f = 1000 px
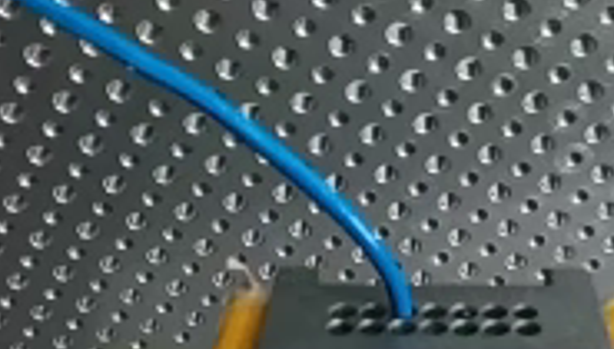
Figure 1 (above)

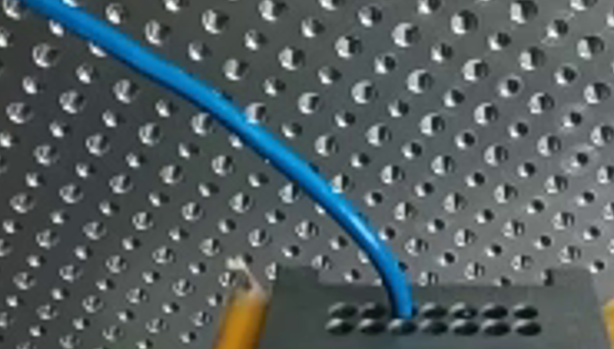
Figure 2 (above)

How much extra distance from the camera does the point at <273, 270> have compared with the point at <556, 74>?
73 mm
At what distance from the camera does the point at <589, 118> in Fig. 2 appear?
353 mm
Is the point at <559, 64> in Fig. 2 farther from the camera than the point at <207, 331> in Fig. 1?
No
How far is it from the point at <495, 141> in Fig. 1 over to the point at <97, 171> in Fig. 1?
149 mm
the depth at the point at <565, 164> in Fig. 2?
369 mm
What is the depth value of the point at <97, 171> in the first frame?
385 mm
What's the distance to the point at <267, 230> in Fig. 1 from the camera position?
400 mm
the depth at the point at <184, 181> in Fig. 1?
386 mm
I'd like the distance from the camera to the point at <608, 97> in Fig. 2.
347 mm
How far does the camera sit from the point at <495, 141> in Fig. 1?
363 mm
